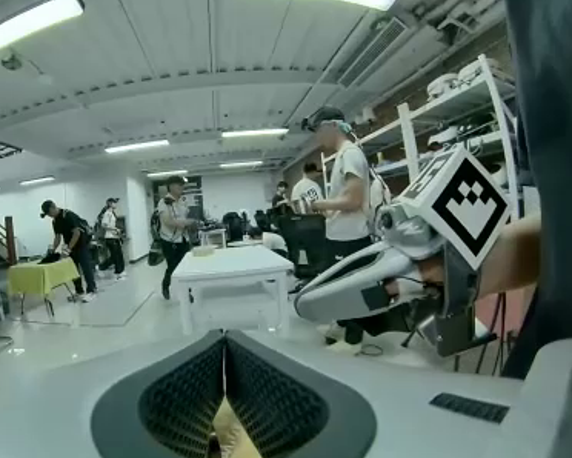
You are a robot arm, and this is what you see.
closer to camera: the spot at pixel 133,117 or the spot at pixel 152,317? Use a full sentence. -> Out of the spot at pixel 133,117 and the spot at pixel 152,317, closest to the camera is the spot at pixel 152,317.
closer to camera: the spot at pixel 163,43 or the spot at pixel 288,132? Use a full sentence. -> Out of the spot at pixel 163,43 and the spot at pixel 288,132, closest to the camera is the spot at pixel 163,43.
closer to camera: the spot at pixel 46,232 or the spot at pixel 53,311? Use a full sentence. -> Out of the spot at pixel 46,232 and the spot at pixel 53,311, closest to the camera is the spot at pixel 53,311.
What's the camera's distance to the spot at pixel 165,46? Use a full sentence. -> The range from the camera to the spot at pixel 165,46 is 1.9 metres.
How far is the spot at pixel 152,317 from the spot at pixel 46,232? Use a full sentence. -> Measured point to point, the spot at pixel 152,317 and the spot at pixel 46,232 are 4.5 metres apart.
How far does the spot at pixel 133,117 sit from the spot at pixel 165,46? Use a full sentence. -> Measured point to point, the spot at pixel 165,46 and the spot at pixel 133,117 are 1.9 metres apart.
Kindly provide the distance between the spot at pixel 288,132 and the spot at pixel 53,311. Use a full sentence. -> In the real scene, the spot at pixel 288,132 and the spot at pixel 53,311 are separated by 5.2 metres, point to point.
